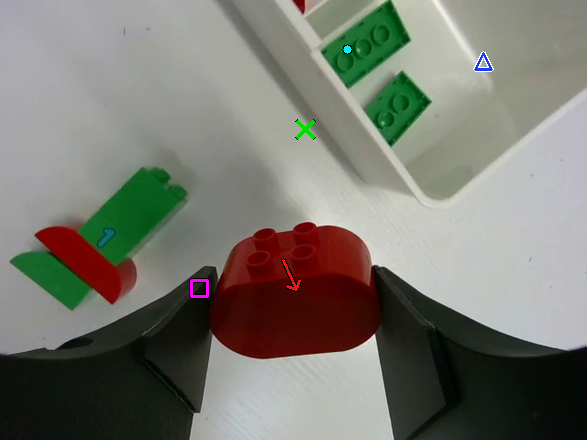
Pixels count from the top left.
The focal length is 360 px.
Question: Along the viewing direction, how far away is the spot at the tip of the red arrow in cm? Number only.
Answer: 12.2

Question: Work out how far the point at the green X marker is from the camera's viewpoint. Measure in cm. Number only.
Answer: 26.2

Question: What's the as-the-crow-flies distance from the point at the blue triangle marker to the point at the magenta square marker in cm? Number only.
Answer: 27.0

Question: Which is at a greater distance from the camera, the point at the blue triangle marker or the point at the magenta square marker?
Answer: point at the blue triangle marker

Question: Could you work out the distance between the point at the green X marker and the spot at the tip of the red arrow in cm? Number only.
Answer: 16.7

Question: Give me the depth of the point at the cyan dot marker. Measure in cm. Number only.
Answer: 24.9

